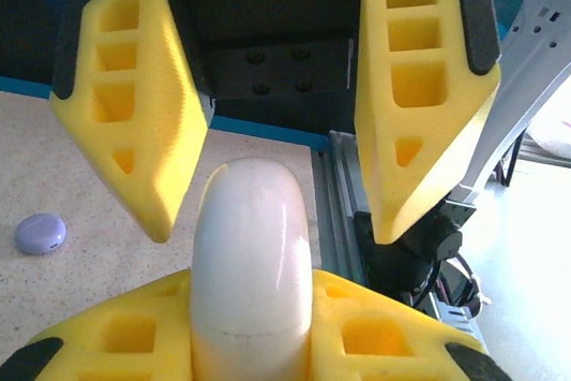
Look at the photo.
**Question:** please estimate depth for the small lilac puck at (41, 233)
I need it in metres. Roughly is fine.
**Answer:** 0.44

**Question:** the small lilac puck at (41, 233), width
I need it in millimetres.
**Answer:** 51

